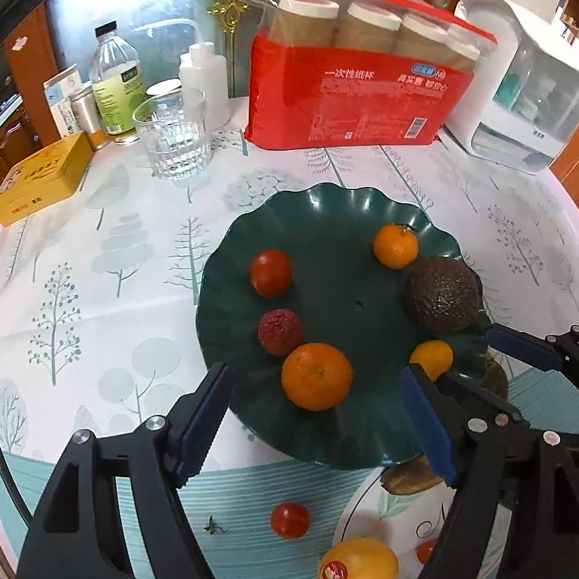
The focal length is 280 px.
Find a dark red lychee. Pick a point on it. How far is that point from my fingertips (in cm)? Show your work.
Where the fingertips would meet: at (312, 368), depth ≈ 13.1 cm
Dark red lychee: at (280, 331), depth ≈ 18.4 cm
Ahead = object depth − fingertip depth = 18.4 − 13.1 = 5.3 cm
Right of the fingertips ≈ -2.1 cm
Down from the fingertips ≈ -1.1 cm
Straight-line distance = √(ahead² + right² + down²) = √(5.3² + (-2.1)² + (-1.1)²) = 5.8 cm
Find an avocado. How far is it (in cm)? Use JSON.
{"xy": [444, 294], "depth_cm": 18.5}
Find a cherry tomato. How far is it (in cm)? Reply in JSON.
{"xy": [289, 520], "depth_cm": 13.8}
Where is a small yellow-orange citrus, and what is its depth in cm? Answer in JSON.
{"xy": [432, 358], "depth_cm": 18.8}
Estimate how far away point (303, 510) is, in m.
0.148
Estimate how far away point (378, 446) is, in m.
0.170
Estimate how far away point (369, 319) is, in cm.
22.2
